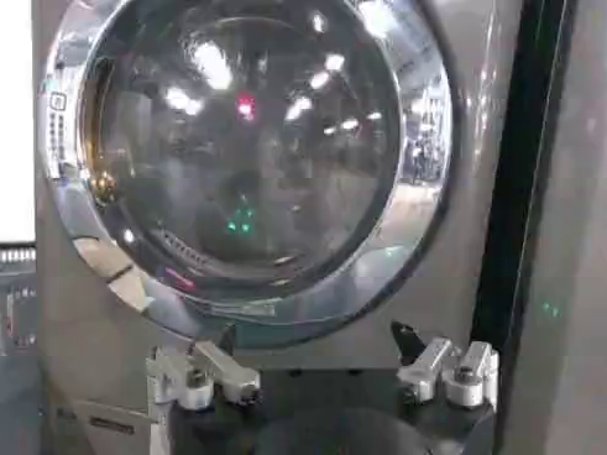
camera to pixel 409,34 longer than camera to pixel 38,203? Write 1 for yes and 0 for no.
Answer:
0
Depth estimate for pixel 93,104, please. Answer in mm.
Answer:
565 millimeters
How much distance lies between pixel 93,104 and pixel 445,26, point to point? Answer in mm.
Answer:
488 millimeters
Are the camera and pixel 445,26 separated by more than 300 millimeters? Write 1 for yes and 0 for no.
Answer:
1
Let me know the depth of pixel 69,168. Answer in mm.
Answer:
561 millimeters
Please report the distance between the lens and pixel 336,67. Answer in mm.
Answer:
560 millimeters
